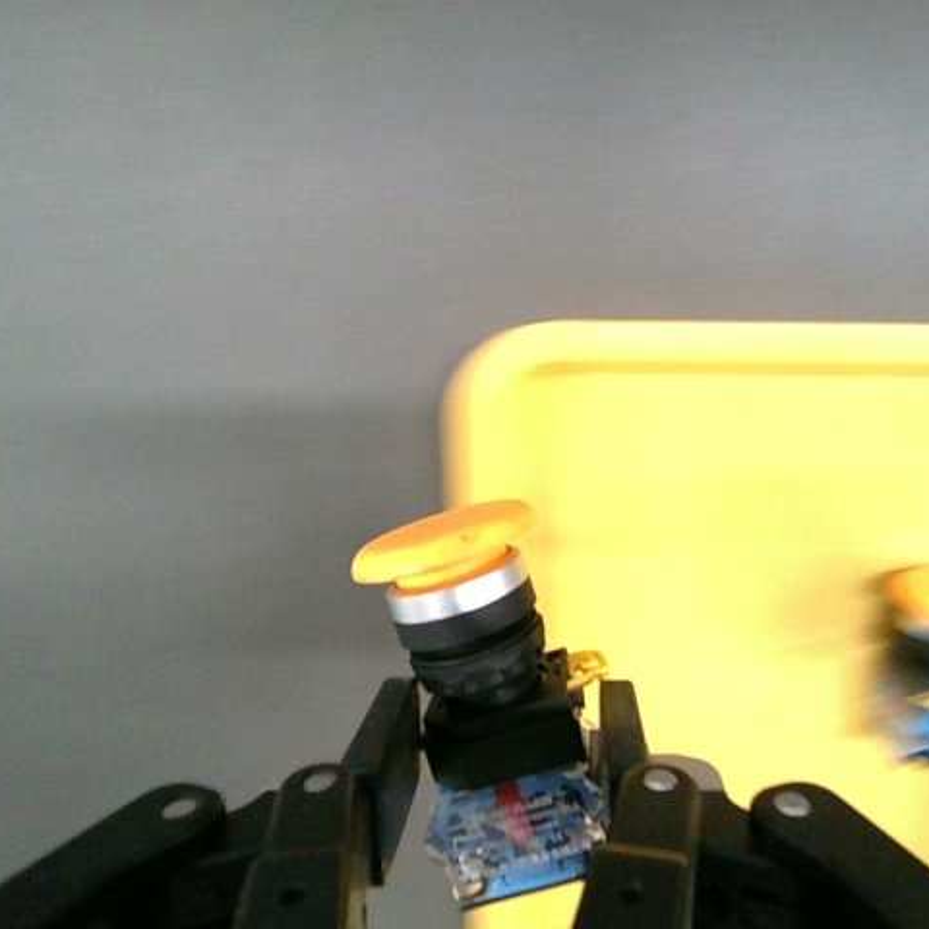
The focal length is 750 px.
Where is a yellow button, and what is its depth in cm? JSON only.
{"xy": [434, 552], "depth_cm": 14.3}
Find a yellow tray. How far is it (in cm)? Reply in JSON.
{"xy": [726, 479], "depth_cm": 31.5}
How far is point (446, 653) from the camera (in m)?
0.15
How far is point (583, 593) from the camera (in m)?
0.33
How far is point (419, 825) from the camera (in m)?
0.38
